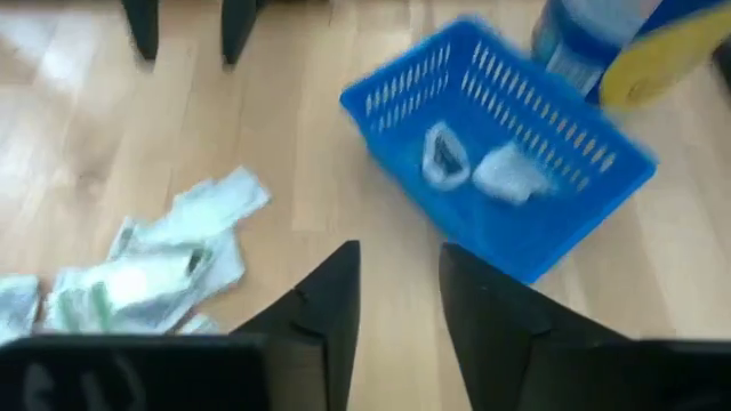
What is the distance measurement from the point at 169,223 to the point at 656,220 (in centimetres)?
33.3

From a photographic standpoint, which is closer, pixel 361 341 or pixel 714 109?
pixel 361 341

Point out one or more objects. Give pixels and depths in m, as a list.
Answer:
- blue bin [503,206]: 0.258 m
- round jar [617,47]: 0.224 m

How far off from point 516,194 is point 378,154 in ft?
0.317

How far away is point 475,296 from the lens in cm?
8.2

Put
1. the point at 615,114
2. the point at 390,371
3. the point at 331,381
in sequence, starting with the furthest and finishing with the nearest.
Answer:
the point at 615,114
the point at 390,371
the point at 331,381

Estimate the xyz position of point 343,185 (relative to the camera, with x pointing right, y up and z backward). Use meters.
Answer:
(-0.017, 0.015, -0.268)

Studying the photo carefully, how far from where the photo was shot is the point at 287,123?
0.952 ft

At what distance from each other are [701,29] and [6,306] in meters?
0.449

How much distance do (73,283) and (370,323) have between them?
0.622 feet

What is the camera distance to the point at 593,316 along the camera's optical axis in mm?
228

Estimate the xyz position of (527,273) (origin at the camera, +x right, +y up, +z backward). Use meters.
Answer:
(0.083, -0.035, -0.190)

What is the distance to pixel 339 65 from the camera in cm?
31.2

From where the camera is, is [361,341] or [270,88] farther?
[270,88]

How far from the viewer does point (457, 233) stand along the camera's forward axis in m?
0.212

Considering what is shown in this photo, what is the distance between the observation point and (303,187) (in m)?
0.268

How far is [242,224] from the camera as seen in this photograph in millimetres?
258

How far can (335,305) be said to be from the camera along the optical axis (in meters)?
0.070
